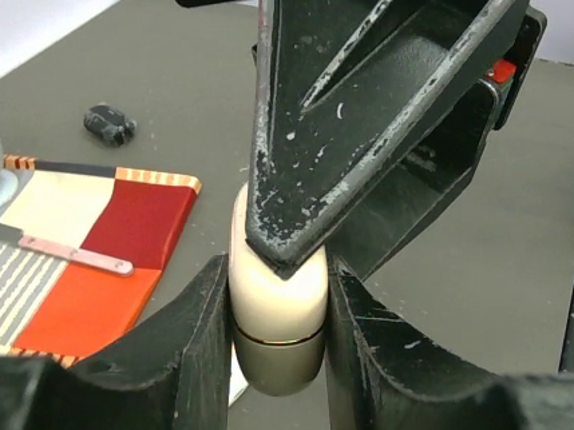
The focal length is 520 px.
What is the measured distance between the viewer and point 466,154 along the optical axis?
17.2cm

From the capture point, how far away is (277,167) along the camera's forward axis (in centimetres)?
11.4

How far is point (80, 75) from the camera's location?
2.205 feet

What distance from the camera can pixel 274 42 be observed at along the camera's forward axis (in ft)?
0.415

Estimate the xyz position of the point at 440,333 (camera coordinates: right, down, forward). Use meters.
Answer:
(0.115, 0.089, 0.395)

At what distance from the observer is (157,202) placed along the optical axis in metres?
0.487

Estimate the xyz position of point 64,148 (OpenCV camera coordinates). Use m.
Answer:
(-0.244, -0.073, 0.565)

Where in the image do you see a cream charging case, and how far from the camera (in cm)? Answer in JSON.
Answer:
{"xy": [276, 295], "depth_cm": 10.8}

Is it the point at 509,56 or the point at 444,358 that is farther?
the point at 509,56

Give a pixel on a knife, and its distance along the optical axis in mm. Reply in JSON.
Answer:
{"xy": [42, 245], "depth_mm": 461}

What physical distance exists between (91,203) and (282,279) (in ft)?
1.413

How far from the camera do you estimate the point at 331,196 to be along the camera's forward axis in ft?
0.357

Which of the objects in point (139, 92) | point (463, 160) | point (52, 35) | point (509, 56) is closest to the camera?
point (509, 56)

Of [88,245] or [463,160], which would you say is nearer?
[463,160]

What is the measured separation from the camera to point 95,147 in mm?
565

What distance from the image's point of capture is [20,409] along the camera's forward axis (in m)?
0.034

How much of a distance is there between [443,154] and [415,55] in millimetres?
63

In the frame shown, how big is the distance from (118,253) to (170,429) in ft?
1.356

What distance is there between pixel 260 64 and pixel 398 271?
0.335 meters
